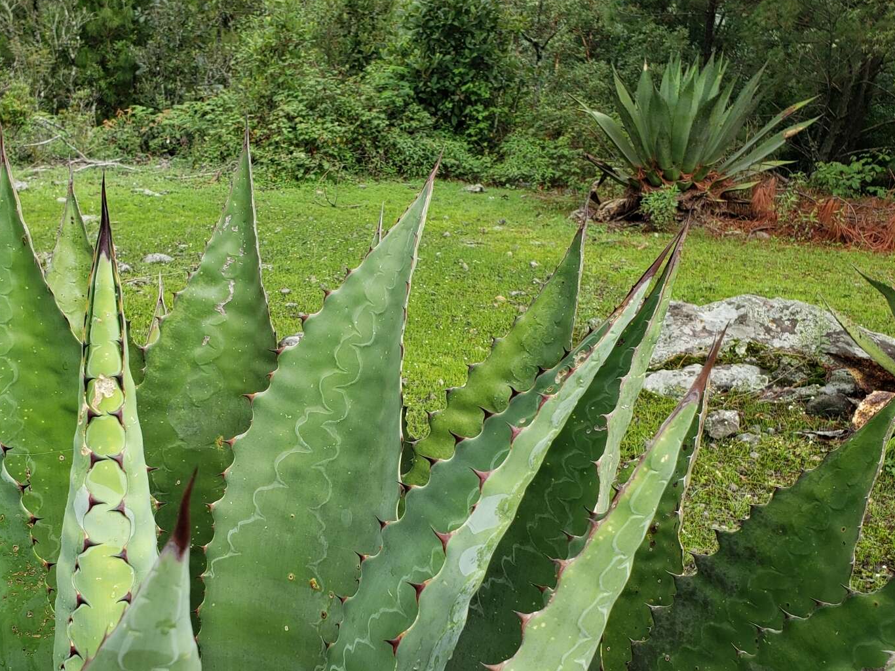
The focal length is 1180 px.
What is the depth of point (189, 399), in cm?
223.6
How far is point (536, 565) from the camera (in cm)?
211.3
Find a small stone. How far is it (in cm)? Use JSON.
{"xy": [719, 379], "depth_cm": 482.7}
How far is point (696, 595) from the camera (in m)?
2.120
